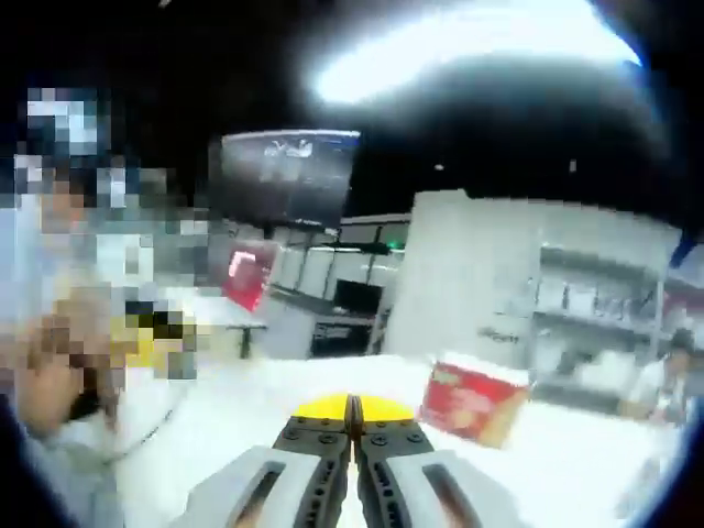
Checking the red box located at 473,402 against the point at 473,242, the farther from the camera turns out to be the point at 473,242.
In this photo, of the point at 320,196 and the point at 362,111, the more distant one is the point at 362,111.
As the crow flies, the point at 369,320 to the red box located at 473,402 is 2.30 meters.
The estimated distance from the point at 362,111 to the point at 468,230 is 1.80 meters.
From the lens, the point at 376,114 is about 1.71 meters away.
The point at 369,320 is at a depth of 2.72 meters.
